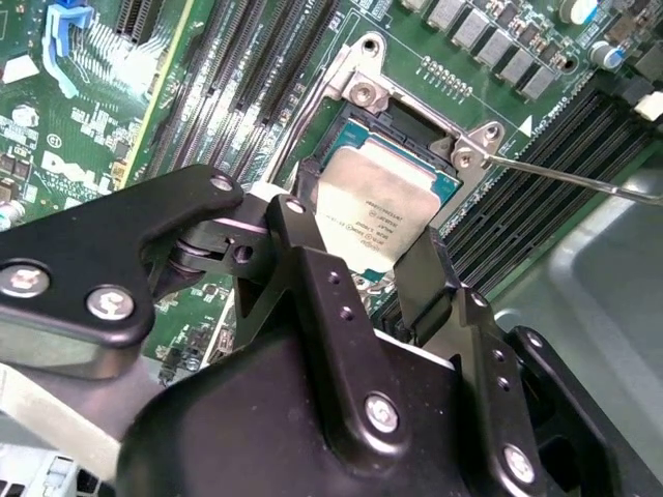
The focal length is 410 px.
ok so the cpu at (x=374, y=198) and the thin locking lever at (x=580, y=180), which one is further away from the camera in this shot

the cpu

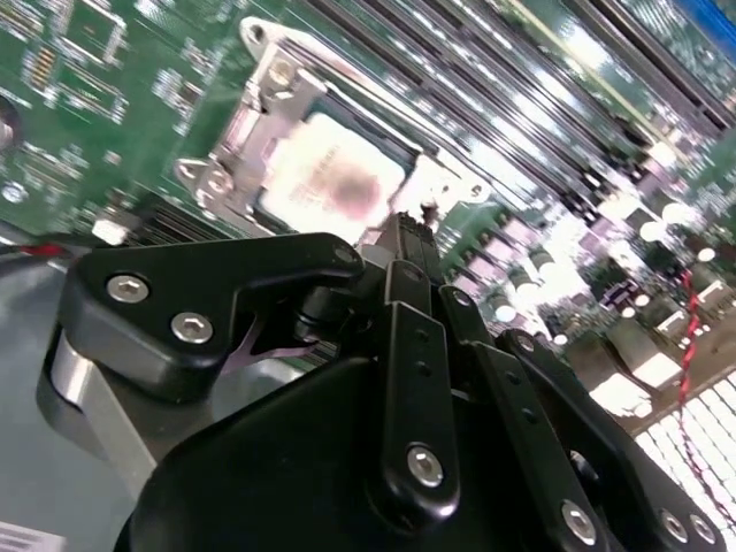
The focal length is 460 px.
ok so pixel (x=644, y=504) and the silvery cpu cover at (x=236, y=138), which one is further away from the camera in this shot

the silvery cpu cover at (x=236, y=138)

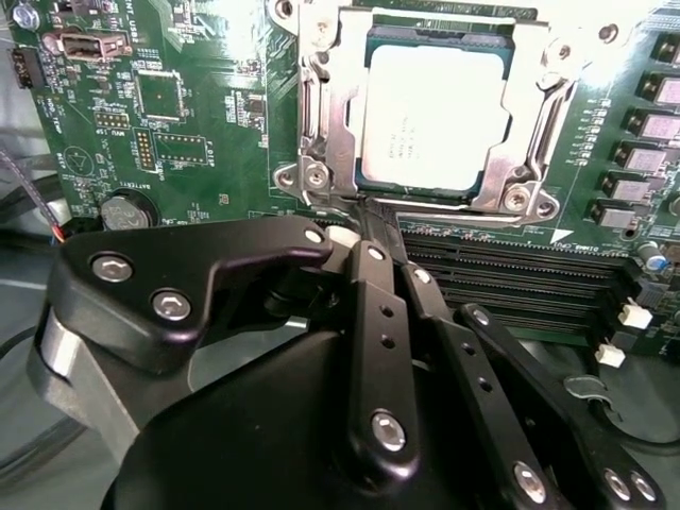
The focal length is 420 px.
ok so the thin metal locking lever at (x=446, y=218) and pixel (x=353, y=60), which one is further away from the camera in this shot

the thin metal locking lever at (x=446, y=218)

